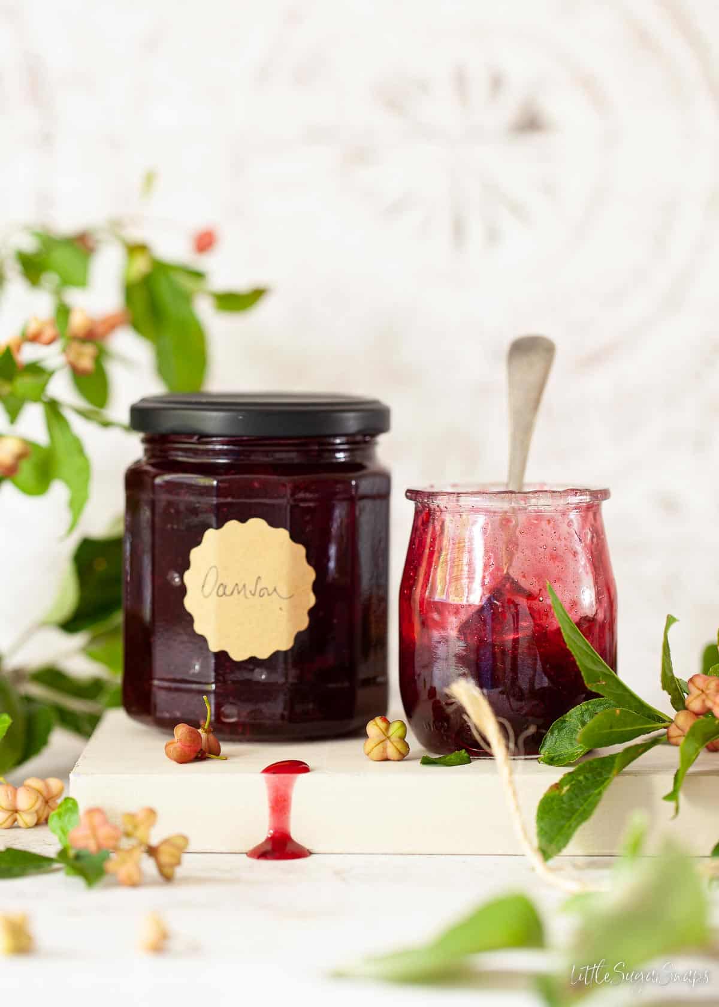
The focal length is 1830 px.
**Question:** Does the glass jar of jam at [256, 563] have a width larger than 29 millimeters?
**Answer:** yes

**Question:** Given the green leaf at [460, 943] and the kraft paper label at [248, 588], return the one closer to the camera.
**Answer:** the green leaf

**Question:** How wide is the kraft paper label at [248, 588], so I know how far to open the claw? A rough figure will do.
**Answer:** 37 millimeters

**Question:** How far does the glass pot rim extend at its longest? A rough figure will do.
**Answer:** 54 millimeters

